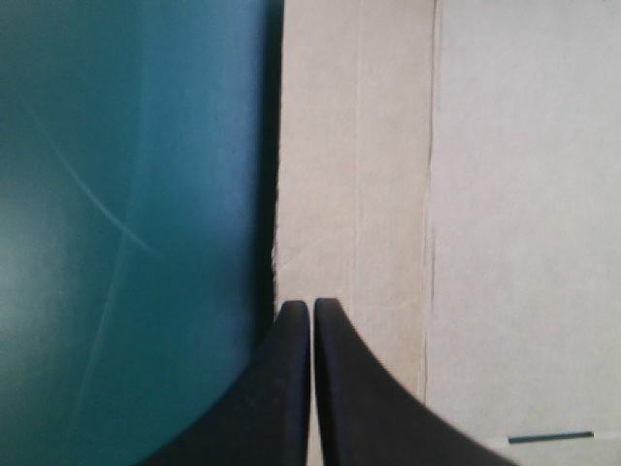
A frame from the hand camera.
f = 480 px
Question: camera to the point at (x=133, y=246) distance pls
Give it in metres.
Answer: 0.235

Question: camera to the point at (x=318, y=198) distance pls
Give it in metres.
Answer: 0.254

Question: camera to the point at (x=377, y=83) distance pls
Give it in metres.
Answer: 0.262

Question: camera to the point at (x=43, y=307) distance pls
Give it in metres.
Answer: 0.226

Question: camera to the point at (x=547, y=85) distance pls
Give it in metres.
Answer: 0.283

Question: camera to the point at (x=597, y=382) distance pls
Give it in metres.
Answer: 0.294

